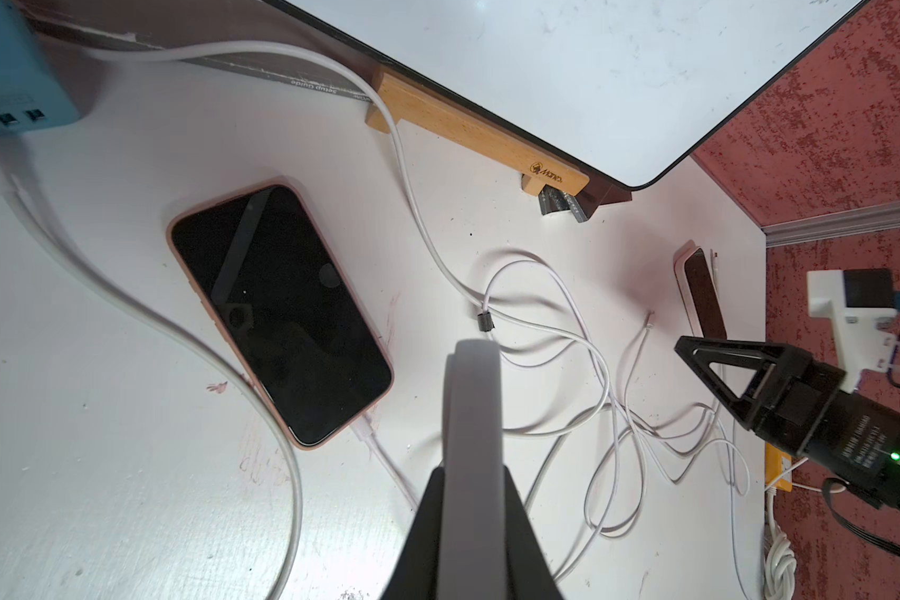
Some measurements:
[INFO] the whiteboard compared to the white desk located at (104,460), nearer: the white desk
[INFO] direct distance the whiteboard located at (570,48)–the white desk: 348 mm
[INFO] the phone longest visible dimension: 151 mm
